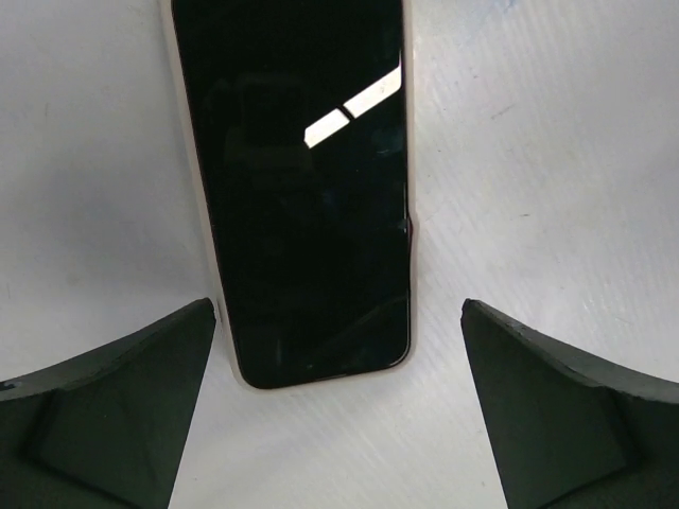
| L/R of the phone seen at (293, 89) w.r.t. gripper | left |
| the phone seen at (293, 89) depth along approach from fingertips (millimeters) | 45 |
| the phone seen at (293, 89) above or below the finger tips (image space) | above |
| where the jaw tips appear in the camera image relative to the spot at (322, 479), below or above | above |
